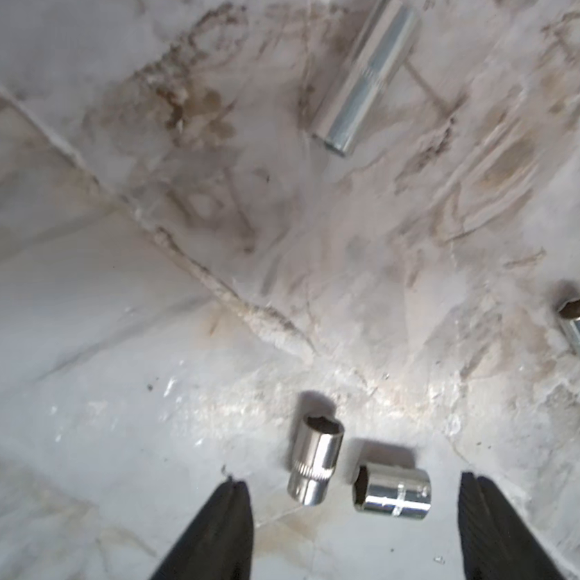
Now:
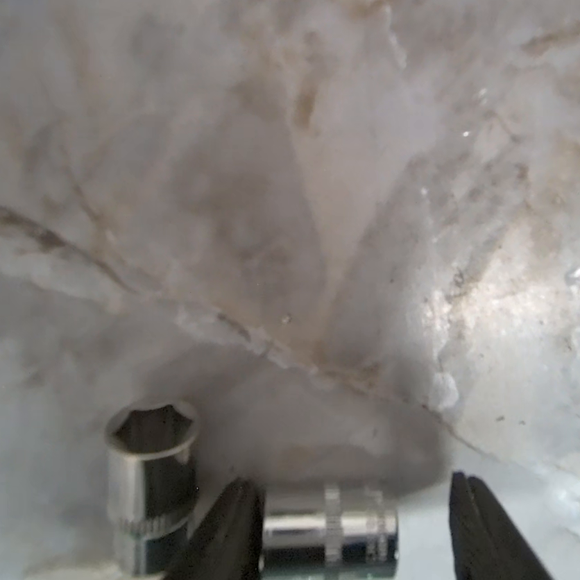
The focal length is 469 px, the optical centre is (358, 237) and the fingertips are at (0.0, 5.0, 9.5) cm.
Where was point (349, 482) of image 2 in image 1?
[406, 467]
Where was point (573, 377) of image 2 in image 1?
[515, 424]
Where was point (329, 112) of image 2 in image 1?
[421, 282]
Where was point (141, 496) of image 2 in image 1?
[323, 456]
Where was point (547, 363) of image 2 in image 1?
[504, 415]
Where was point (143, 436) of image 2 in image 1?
[321, 427]
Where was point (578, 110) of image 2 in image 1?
[525, 294]
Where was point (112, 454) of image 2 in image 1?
[310, 433]
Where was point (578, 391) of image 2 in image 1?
[518, 432]
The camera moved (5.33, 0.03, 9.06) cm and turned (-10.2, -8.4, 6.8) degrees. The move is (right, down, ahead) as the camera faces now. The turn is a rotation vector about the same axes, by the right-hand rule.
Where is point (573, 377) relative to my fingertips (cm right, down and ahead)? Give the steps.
Same point in image 1: (515, 424)
Lens distortion: small, but non-square pixels can throw off triangulation
Estimated depth ≈ 9.9 cm
Right of the camera ≈ 4.5 cm
Down from the camera ≈ 2.8 cm
From the fingertips = (right, down, depth) − fingertips = (4.5, 2.8, 9.9) − (0.0, 5.0, 9.5) = (4.5, -2.2, 0.4) cm
Would the fingertips close on that exact spot? no
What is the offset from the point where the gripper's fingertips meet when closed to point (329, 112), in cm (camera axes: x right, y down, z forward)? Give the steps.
Same point in image 1: (421, 282)
Lens distortion: small
Corrected for the turn = (421, 282) rotated by (10.2, 8.4, -6.8) degrees = (493, 186)
Parallax in x = 493 − 329 = 164 px
Pixels from centre = 493 − 358 = 135 px
Depth = (focal length × move right − pixels from centre × move ahead) / parallax = (469 × 5.33 − 135 × 9.06) / 164 = (2499.77 − 1223.1) / 164 = 1276.67 / 164 = 7.8 cm
Right of the camera = (x − centre x) × depth / focal length = (329 − 358) × 7.8 / 469 = -0.5 cm
Down from the camera = (y − centre y) × depth / focal length = (112 − 237) × 7.8 / 469 = -2.1 cm
From the fingertips = (right, down, depth) − fingertips = (-0.5, -2.1, 7.8) − (0.0, 5.0, 9.5) = (-0.5, -7.1, -1.7) cm
Would the fingertips close on that exact spot? no
